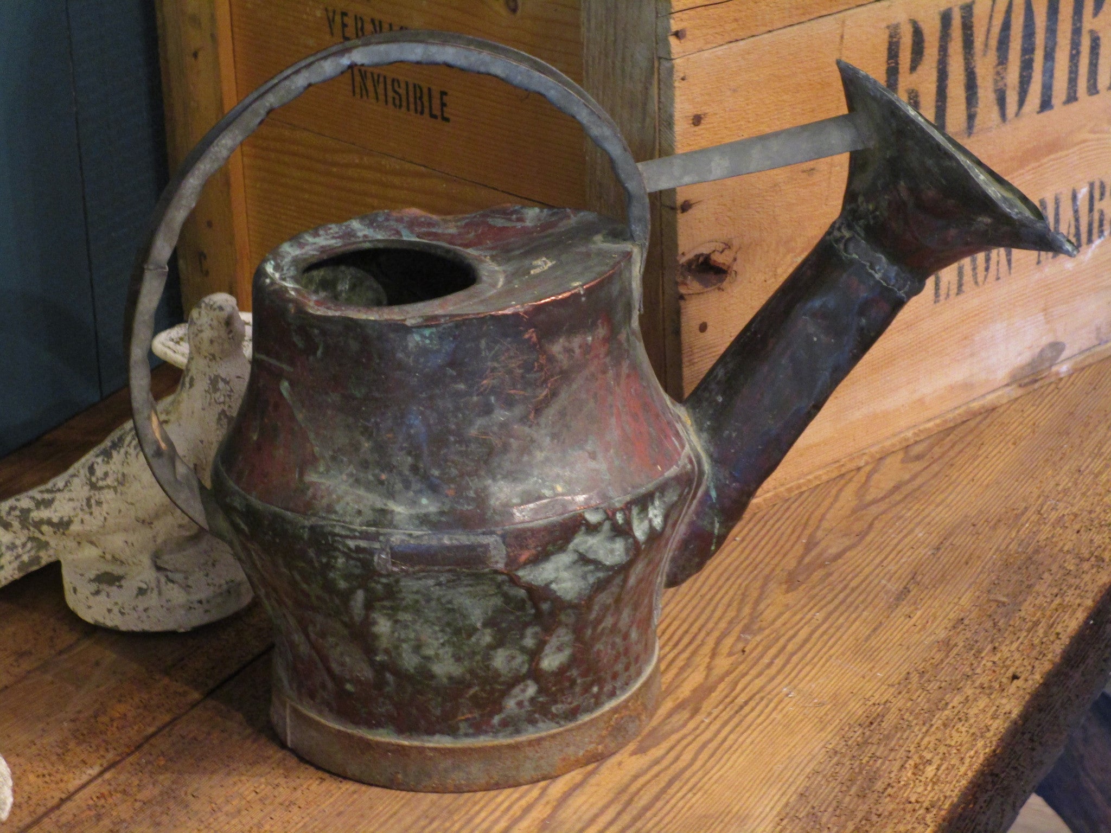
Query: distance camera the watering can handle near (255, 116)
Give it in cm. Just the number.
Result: 108.8
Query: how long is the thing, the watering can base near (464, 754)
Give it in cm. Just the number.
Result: 19.6
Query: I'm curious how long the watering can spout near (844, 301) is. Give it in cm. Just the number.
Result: 29.9
